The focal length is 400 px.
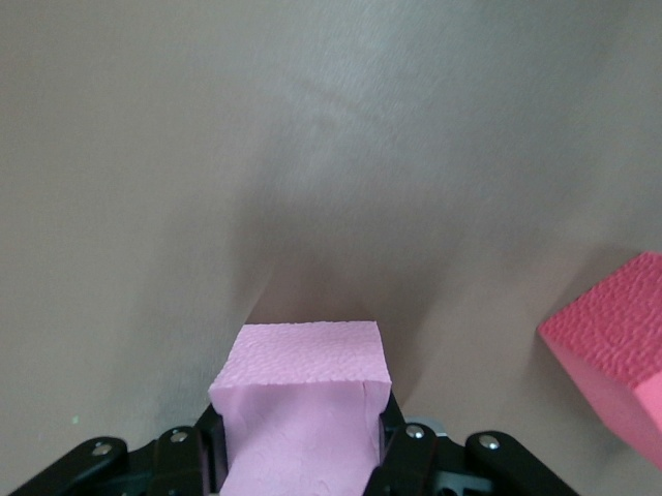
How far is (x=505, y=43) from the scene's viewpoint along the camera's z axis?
16.7 cm

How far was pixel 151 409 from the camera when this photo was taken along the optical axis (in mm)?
188

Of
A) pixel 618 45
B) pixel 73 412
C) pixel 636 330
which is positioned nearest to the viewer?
pixel 636 330

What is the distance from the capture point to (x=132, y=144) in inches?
6.74

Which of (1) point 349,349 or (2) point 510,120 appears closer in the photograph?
(1) point 349,349

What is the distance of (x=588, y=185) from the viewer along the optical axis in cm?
17.5

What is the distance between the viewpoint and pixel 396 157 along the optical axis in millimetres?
173

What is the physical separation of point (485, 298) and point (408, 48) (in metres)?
0.11

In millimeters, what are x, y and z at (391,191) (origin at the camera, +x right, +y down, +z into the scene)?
(25, -25, 175)

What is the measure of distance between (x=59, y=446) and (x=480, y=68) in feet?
0.85

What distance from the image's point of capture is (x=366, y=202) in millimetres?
175

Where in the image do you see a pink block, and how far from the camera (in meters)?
(305, 388), 0.124 meters

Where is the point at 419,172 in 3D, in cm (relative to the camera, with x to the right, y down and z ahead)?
(3.7, -3.4, 17.4)

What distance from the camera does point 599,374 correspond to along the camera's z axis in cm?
14.8

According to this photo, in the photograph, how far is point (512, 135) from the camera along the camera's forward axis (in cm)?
17.2

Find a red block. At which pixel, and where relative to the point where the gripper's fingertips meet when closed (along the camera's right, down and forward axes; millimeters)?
(615, 352), offset (113, -22, -20)

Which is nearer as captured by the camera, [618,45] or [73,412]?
[618,45]

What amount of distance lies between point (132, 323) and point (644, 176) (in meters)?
0.24

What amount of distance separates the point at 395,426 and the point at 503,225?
102 millimetres
